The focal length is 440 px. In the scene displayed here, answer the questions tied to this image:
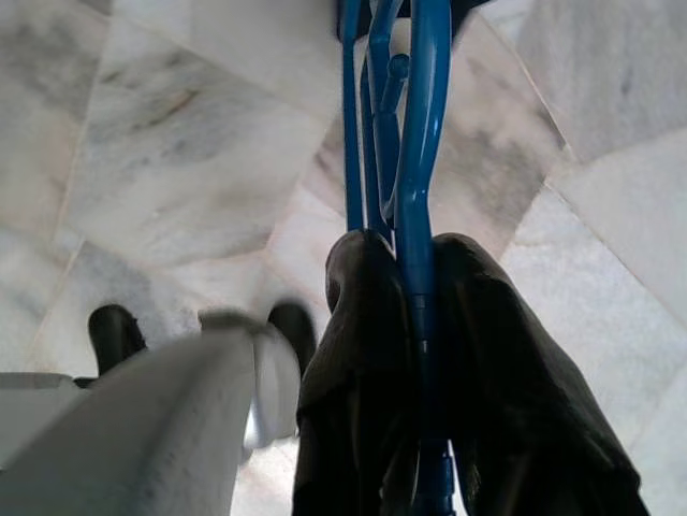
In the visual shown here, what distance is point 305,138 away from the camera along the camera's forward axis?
0.64 meters

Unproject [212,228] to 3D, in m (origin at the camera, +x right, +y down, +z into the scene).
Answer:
(-0.192, -0.036, 0.639)

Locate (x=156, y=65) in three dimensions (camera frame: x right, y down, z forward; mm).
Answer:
(-275, -277, 639)

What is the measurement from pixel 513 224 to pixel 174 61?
1.830 ft

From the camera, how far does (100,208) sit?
2.085 ft

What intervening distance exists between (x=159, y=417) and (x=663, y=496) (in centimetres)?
83.8

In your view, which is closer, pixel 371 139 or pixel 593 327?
pixel 371 139

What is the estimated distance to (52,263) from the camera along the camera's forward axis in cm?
63.4

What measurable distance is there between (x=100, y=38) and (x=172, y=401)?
0.66 meters

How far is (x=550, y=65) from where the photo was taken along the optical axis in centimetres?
65.2

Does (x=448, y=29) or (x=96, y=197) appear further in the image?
(x=96, y=197)

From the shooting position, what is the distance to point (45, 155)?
63.3cm

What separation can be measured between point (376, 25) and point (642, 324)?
0.72m

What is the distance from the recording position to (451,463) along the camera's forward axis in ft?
0.24

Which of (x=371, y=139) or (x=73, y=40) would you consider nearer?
(x=371, y=139)

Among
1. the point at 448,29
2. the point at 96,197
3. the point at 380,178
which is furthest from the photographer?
the point at 96,197

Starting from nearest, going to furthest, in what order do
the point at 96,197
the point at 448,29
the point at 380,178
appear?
the point at 448,29
the point at 380,178
the point at 96,197

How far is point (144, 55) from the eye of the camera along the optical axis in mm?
639

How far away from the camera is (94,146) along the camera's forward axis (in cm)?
63.6

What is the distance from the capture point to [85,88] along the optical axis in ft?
2.09

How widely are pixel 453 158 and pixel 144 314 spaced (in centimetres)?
51.1

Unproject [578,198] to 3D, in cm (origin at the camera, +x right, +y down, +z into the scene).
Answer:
(35.6, -8.3, 65.6)

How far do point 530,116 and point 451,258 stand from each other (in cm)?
65.8
